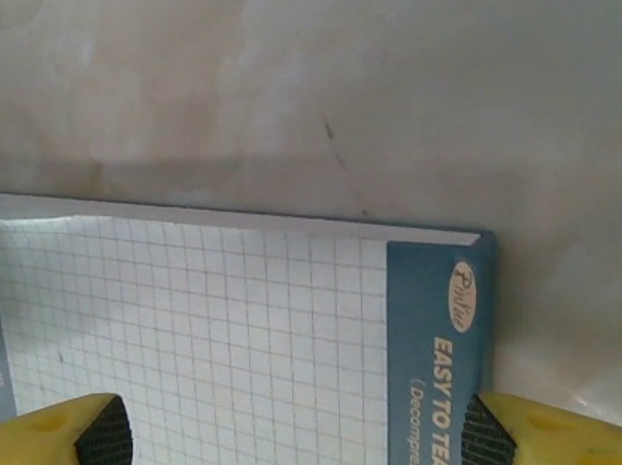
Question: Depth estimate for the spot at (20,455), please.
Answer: approx. 71 mm

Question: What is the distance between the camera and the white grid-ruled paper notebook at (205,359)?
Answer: approx. 147 mm

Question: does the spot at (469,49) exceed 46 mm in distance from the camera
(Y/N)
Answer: Y

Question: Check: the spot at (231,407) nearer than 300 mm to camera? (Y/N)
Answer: Y

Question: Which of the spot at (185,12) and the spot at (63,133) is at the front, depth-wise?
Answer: the spot at (185,12)

